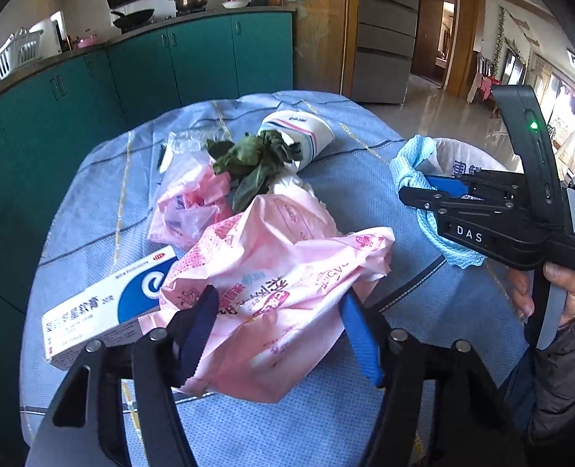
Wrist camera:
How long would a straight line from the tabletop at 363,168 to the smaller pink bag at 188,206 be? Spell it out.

nineteen centimetres

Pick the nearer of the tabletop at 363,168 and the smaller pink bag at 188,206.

the smaller pink bag

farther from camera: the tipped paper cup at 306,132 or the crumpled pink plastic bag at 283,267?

the tipped paper cup

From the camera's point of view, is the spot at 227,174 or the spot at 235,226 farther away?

the spot at 227,174

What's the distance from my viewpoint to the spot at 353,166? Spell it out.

twenty-five centimetres

